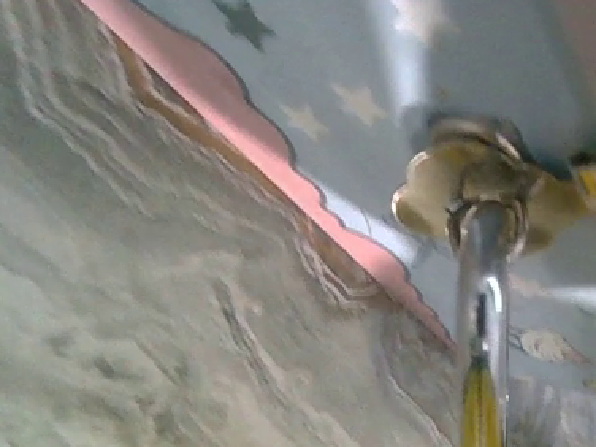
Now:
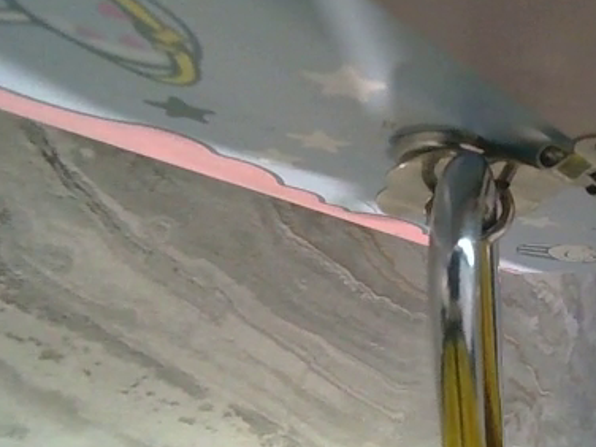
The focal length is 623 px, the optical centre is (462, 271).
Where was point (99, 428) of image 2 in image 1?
out of view
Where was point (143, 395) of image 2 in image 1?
out of view
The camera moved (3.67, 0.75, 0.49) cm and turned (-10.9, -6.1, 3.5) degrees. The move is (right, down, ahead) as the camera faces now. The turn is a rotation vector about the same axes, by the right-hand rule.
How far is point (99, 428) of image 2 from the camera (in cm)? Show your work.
Same point in image 1: out of view, so can't triangulate
Depth by eye: about 10.9 cm
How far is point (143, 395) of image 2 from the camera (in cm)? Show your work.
Same point in image 1: out of view, so can't triangulate
Depth by eye: about 11.4 cm
